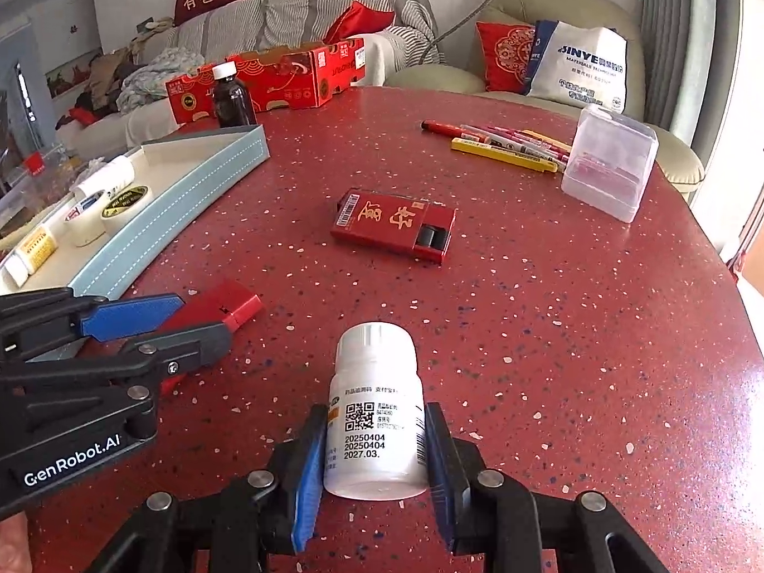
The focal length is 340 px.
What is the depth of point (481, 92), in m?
0.915
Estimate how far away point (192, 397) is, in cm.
13.6
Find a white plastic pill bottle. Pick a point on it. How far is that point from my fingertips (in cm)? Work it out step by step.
Where the fingertips would meet: at (379, 420), depth ≈ 12.9 cm
White plastic pill bottle: at (376, 413), depth ≈ 9.7 cm
Ahead = object depth − fingertip depth = 9.7 − 12.9 = -3.2 cm
Right of the fingertips ≈ -0.1 cm
Down from the fingertips ≈ -1.1 cm
Total distance = √(ahead² + right² + down²) = √((-3.2)² + (-0.1)² + (-1.1)²) = 3.4 cm
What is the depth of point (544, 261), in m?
0.186
